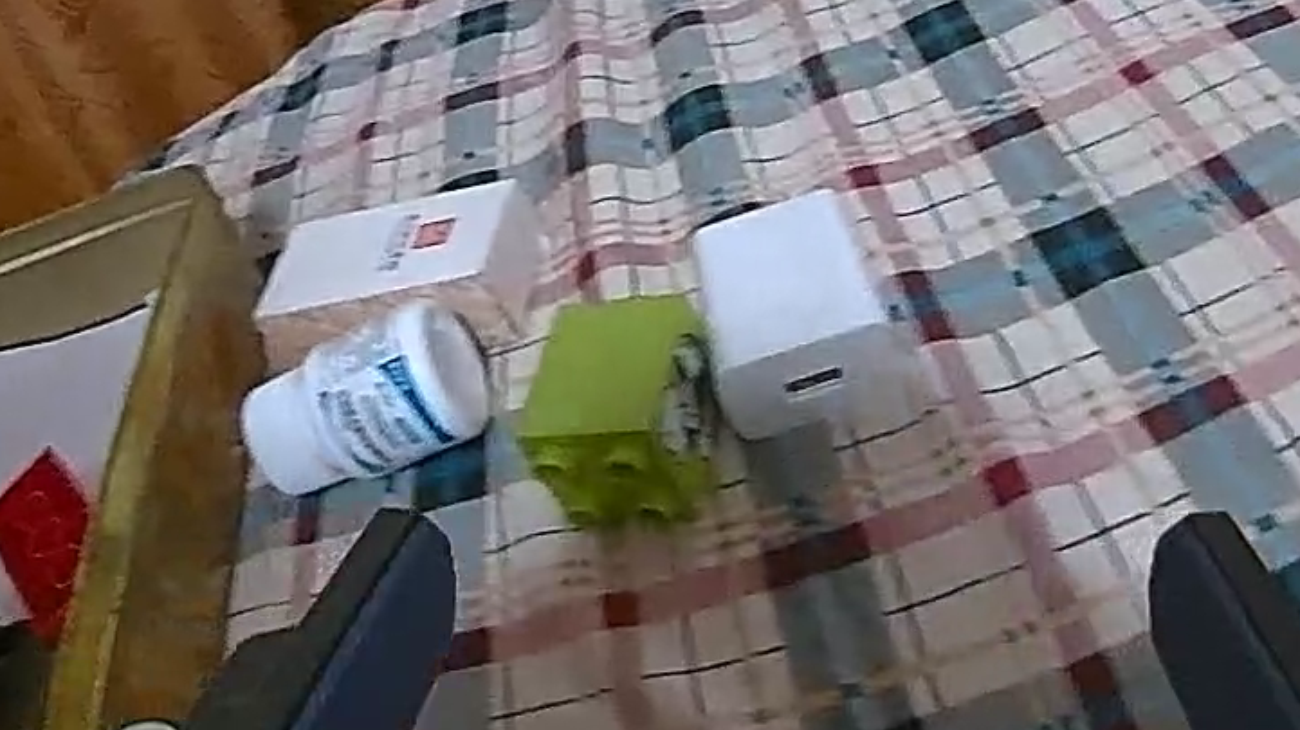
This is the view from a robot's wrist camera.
- Suppose you stand behind the camera facing the same way. Which shoulder, left or right, is the white box at pixel x=408, y=260 closer to?
- Left.
- A robot computes the horizontal offset from the white pill bottle at pixel x=372, y=395 to the green brick at pixel x=624, y=413 in image pixels, with x increasing rightward. Is that offset positive or negative?
- Positive.
- A crop window is centered on the green brick at pixel x=624, y=413. To re-center it on the white pill bottle at pixel x=372, y=395, which way should it slide, left or right?
- Left.
- Of the two upright gridlines in a rule-of-thirds overlay, which one, left or right, is closer to the tray at pixel x=137, y=431?
- Left.
- If the tray at pixel x=137, y=431 were nudged toward the picture's centre line, which way would it travel, right or left?
- Right.
